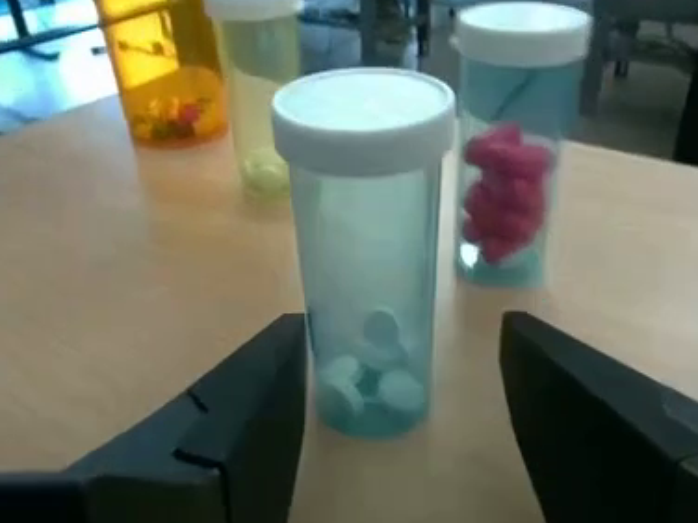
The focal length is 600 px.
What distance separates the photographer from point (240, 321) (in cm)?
14.3

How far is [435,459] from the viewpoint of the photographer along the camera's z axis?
109 millimetres

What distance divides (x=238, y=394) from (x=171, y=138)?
0.565 ft

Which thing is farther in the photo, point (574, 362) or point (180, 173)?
point (180, 173)

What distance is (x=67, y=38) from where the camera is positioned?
3.755m

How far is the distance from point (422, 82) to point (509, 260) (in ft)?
0.222

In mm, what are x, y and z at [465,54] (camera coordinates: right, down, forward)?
(24, -42, 121)

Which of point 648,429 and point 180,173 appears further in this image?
point 180,173

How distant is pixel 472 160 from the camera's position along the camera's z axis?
0.133 meters

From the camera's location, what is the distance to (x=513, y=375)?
105mm

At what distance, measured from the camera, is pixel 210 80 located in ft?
0.732

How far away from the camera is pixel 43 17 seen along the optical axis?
152.12 inches

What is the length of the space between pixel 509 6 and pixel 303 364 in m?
0.091

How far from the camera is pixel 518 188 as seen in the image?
13.4cm

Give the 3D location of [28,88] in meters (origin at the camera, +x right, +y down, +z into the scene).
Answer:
(-1.704, -0.926, 3.214)

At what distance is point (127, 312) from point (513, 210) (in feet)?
0.311

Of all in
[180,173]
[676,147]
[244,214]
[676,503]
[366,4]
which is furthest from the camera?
[366,4]

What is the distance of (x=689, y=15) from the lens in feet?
7.902

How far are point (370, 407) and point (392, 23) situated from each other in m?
3.379

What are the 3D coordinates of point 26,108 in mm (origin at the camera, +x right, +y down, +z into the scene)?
(-1570, -748, 2948)

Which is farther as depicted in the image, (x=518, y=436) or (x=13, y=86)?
(x=13, y=86)

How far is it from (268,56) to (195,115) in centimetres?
6.8

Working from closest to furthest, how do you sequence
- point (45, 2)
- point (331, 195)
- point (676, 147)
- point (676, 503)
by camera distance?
point (676, 503)
point (331, 195)
point (676, 147)
point (45, 2)
